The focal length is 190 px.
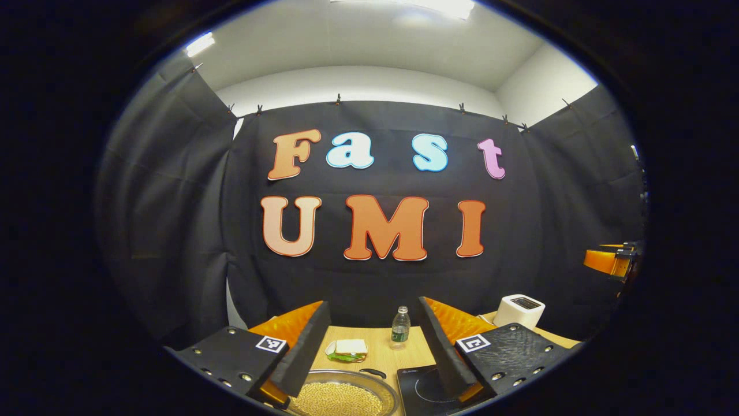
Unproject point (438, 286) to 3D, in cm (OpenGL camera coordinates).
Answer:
(31.6, -40.3, -74.7)

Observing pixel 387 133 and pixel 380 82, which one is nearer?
pixel 387 133

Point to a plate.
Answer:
[330, 348]

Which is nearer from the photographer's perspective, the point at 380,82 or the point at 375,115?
the point at 375,115

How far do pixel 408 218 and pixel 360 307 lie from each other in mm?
520

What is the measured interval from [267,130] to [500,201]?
132.0 cm

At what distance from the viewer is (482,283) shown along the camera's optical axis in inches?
29.33

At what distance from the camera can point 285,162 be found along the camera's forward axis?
0.800 metres

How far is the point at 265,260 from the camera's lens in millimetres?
782

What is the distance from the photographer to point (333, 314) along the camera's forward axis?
75.6 cm

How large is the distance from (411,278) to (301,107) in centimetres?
115.5

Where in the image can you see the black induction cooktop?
(424, 386)

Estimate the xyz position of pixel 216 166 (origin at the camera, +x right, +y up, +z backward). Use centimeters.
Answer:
(-84.7, 27.5, -72.3)

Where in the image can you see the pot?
(340, 396)

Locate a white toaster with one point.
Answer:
[518, 311]

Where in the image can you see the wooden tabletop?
[379, 352]

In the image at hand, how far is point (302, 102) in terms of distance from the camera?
98.0cm

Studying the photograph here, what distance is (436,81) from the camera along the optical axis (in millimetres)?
1024

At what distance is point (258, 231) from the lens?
0.786 m

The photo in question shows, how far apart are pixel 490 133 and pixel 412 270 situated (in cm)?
92.3

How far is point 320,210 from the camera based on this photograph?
786 mm

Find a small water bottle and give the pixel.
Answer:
[400, 326]
